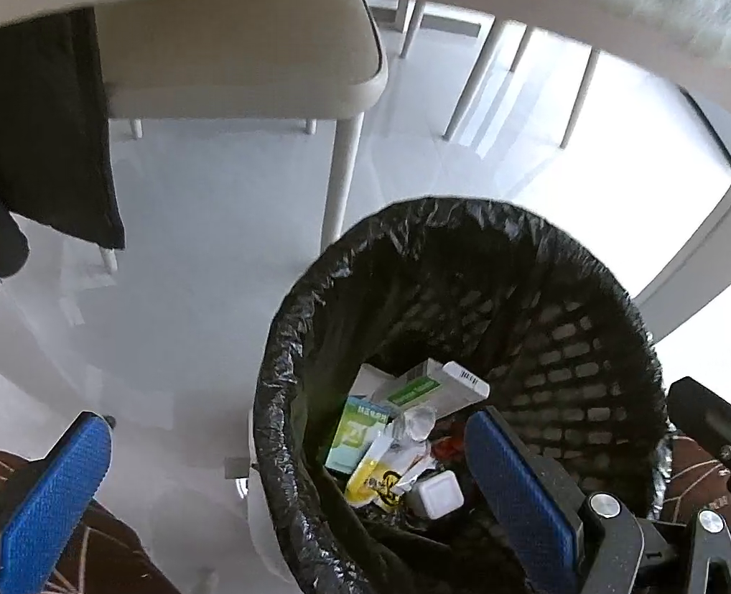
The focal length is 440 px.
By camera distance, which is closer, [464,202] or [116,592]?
[116,592]

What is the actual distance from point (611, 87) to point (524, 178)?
0.939 metres

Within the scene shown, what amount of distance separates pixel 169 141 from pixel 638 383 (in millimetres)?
1013

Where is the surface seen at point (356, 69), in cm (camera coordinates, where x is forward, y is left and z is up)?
(44.4, 0.2, 25.0)

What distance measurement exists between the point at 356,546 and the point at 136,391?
0.595m

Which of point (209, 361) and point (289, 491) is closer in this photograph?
point (289, 491)

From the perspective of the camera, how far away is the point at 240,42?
1.435 ft

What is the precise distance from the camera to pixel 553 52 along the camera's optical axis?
1.490 meters

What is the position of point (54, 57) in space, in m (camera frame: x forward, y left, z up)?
(0.303, 0.289, 0.239)

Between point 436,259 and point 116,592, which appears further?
point 436,259

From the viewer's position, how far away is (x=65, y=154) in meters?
0.411

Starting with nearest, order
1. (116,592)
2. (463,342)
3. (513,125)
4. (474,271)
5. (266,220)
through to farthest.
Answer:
(116,592) → (474,271) → (463,342) → (266,220) → (513,125)

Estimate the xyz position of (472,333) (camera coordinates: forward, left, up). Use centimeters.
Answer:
(39.4, -9.8, -3.3)

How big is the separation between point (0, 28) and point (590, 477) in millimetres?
650

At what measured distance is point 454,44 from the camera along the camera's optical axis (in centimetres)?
133.6

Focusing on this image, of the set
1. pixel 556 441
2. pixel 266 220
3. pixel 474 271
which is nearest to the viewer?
pixel 474 271

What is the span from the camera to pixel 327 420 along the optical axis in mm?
405

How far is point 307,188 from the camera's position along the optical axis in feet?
3.079

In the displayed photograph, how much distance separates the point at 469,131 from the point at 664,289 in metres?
0.837

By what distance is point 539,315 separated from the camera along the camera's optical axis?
1.132 ft

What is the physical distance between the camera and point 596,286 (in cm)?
29.7

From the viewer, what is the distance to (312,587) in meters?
0.175

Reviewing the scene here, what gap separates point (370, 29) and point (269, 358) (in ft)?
1.512
